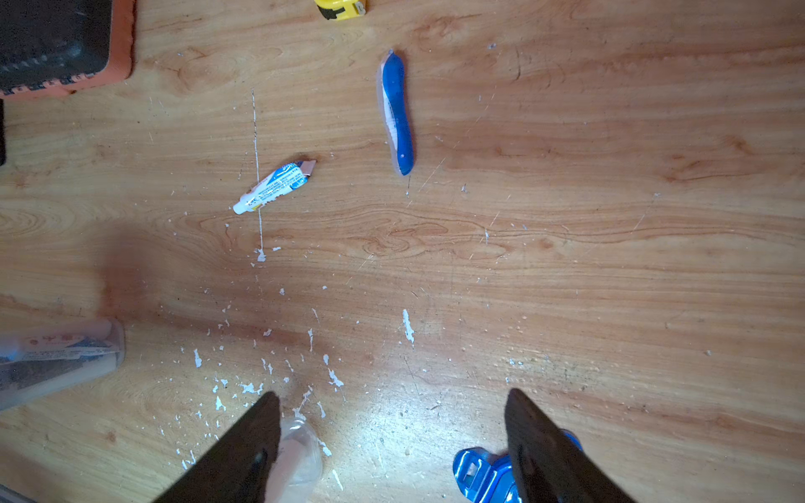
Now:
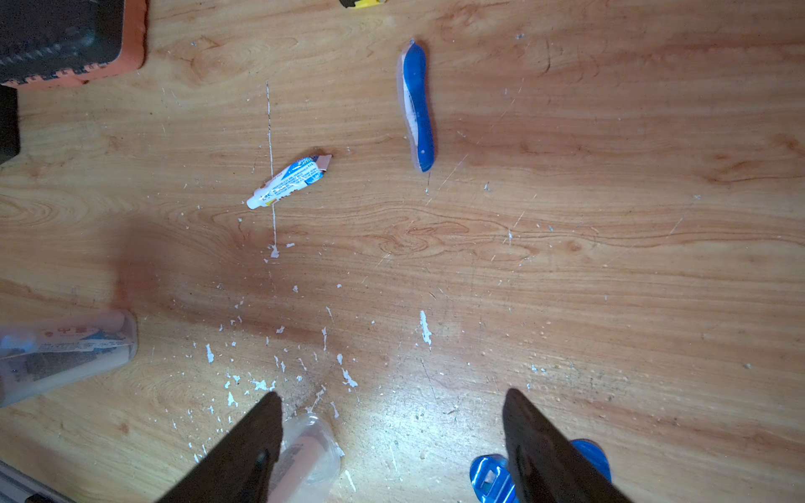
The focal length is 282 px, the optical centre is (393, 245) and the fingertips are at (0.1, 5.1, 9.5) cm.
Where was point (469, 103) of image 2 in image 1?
[446, 109]
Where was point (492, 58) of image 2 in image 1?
[466, 67]
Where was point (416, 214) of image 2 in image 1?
[397, 216]
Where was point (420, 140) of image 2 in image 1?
[400, 145]
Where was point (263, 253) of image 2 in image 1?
[250, 257]
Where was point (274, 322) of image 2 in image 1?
[261, 325]
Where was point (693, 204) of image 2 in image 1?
[654, 202]
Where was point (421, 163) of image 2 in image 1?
[401, 167]
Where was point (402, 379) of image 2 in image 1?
[387, 377]
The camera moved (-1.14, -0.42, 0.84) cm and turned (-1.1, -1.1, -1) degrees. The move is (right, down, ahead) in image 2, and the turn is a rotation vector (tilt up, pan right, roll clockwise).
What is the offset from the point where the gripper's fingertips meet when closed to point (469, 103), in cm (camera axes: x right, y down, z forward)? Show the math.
Same point in image 1: (446, 109)
Lens distortion: small, but non-square pixels can throw off triangulation
Depth by eye ~ 24.6 cm
Right of the camera ~ 6.6 cm
Down from the camera ~ -11.5 cm
From the fingertips = (right, down, depth) - fingertips = (6.6, -11.5, 24.6) - (0.1, 5.1, 9.5) = (6.5, -16.6, 15.1) cm
Would the fingertips close on that exact spot? no
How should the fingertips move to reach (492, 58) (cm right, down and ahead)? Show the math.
Same point in image 1: (466, 67)
Lens distortion: small
With the camera's turn undone = (466, 67) rotated by (1.1, 1.1, 1) degrees = (476, 60)
Shift in x = 476 - 492 = -16 px
Pixels from centre = 476 - 393 = 83 px
Depth = (focal length * move right - pixels from centre * move ahead) / shift = (282 * (-1.14) - 83 * 0.84) / (-16) = (-321.48 - 69.72) / (-16) = -391.2 / (-16) = 24.4 cm
Right of the camera ~ 8.5 cm
Down from the camera ~ -15.0 cm
From the fingertips = (right, down, depth) - fingertips = (8.5, -15.0, 24.4) - (0.1, 5.1, 9.5) = (8.4, -20.1, 14.9) cm
Would the fingertips close on that exact spot? no
